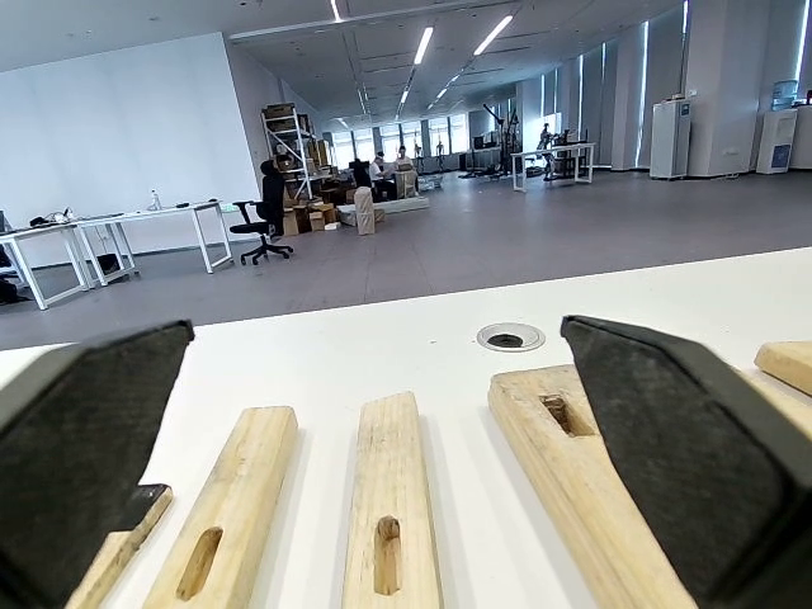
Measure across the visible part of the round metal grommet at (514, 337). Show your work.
Actual size ≈ 6.5 cm
Edge pixels: (477, 337), (544, 337)
Size in the image = 544 - 477 = 67 px
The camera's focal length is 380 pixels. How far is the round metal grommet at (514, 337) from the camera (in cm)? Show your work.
Depth = focal length × actual size / size in the image = 380 × 6.5 / 67 = 36.9 cm
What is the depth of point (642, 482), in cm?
6.8
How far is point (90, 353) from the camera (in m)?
0.06
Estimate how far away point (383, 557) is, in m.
0.17
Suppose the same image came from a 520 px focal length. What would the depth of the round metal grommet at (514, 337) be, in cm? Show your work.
Depth = focal length × actual size / size in the image = 520 × 6.5 / 67 = 50.4 cm
